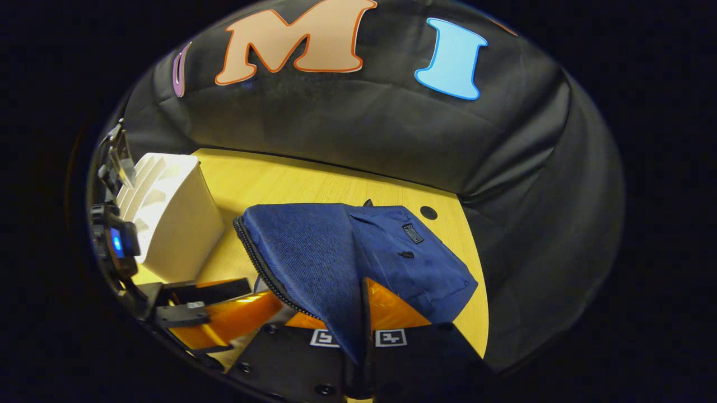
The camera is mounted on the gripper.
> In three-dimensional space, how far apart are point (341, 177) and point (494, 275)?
around 29.9 in
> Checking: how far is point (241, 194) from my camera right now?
around 15.6 in
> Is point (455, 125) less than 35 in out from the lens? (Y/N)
Y
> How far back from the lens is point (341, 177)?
around 20.8 in
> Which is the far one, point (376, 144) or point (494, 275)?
point (494, 275)
